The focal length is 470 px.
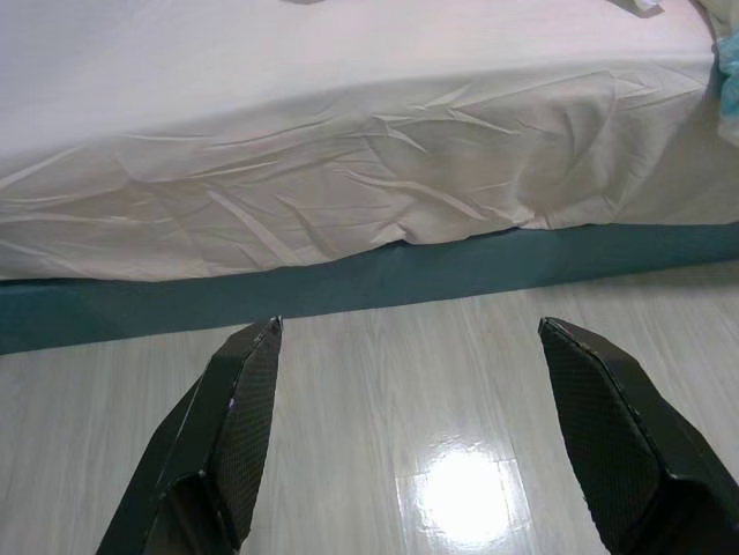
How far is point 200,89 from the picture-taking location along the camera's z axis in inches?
18.66

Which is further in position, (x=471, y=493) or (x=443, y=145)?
(x=471, y=493)

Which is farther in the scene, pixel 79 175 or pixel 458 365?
pixel 458 365

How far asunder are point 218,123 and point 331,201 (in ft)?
0.479

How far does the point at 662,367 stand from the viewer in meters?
0.797

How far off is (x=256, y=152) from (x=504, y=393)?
1.766 feet

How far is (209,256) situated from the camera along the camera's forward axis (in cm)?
59.3

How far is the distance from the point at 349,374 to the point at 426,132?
1.432 feet

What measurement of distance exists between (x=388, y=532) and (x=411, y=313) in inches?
13.40

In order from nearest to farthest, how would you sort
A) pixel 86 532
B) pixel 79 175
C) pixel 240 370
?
pixel 240 370
pixel 79 175
pixel 86 532

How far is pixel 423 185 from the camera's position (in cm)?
54.1

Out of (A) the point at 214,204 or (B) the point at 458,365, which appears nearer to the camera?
(A) the point at 214,204

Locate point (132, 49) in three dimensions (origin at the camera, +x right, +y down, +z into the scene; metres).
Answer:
(-0.269, -0.250, 0.522)

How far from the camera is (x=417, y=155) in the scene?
50.5cm

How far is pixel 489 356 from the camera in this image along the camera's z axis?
0.794 meters

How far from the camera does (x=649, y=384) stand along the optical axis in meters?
0.080

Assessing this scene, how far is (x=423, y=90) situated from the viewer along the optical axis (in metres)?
0.458

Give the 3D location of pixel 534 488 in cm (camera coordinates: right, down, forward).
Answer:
(23.6, 31.4, 69.4)

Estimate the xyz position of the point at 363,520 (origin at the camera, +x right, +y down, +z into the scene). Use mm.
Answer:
(-15, 352, 674)

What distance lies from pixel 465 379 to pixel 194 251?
0.465m

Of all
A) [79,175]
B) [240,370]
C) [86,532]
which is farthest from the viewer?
[86,532]

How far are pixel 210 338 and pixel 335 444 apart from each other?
0.917ft

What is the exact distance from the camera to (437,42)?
0.486 metres
